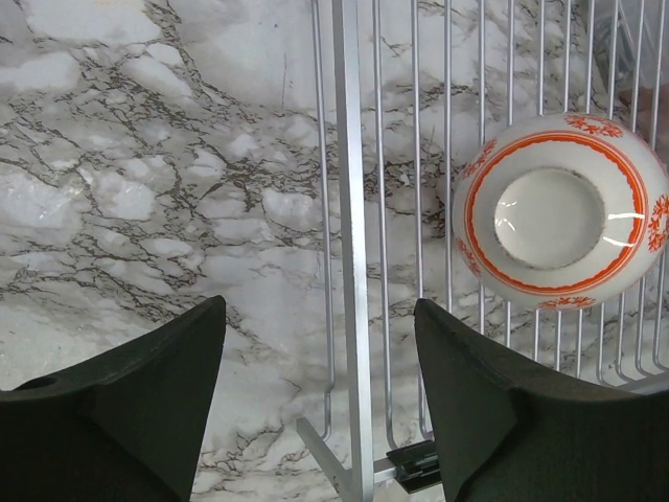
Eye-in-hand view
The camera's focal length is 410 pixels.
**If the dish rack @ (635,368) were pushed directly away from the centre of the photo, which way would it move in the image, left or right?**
Right

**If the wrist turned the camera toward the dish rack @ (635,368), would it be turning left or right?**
Right

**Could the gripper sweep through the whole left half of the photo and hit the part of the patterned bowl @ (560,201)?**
No

